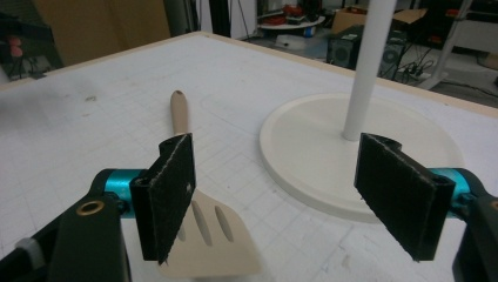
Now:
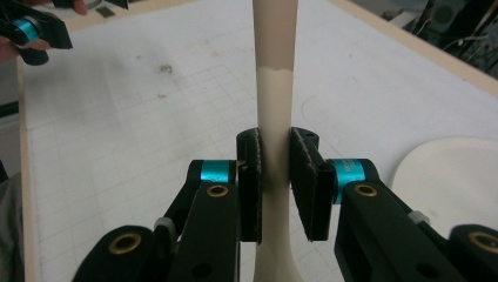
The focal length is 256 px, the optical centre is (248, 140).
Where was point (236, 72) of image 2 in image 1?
[150, 91]
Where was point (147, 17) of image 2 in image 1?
[76, 71]
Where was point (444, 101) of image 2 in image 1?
[306, 82]
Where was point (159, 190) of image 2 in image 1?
[79, 169]
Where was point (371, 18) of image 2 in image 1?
[258, 47]
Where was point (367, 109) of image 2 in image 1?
[250, 95]
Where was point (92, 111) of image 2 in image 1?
[21, 134]
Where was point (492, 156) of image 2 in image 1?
[331, 101]
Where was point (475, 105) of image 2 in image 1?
[326, 80]
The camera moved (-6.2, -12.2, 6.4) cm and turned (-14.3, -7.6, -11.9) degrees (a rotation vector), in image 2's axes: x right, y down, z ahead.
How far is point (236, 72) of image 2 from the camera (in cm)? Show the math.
In image 1: (150, 91)
Lens distortion: small
Without the rotation = (150, 91) rotated by (14.3, 7.6, 11.9) degrees = (200, 6)
Shift in y = 6 − 72 = -66 px
Pixels from centre = 6 − 140 = -134 px
Depth = (focal length × move down − pixels from centre × move ahead) ÷ shift = (256 × (-12.2) − (-134) × 6.4) ÷ (-66) = (-3123.2 − (-857.6)) ÷ (-66) = -2265.6 ÷ (-66) = 34.3 cm
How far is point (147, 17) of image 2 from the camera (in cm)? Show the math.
In image 1: (76, 71)
Lens distortion: small
Without the rotation = (76, 71) rotated by (14.3, 7.6, 11.9) degrees = (129, -29)
Shift in y = -29 − 17 = -46 px
Pixels from centre = -29 − 140 = -169 px
Depth = (focal length × move down − pixels from centre × move ahead) ÷ shift = (256 × (-12.2) − (-169) × 6.4) ÷ (-46) = (-3123.2 − (-1081.6)) ÷ (-46) = -2041.6 ÷ (-46) = 44.4 cm
